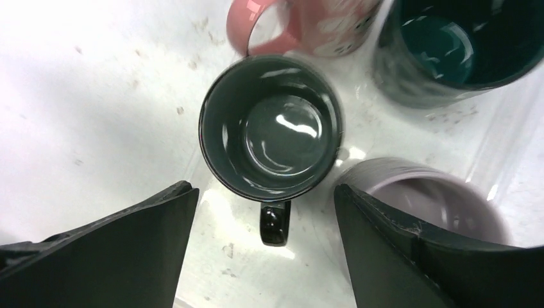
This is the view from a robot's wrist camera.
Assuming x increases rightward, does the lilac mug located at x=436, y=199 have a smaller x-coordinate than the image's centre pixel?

No

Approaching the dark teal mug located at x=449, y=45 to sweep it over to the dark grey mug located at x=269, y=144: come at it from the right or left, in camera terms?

Right

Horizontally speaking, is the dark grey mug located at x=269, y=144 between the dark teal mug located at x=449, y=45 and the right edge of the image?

No

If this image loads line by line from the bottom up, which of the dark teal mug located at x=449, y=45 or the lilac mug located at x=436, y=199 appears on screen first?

The lilac mug

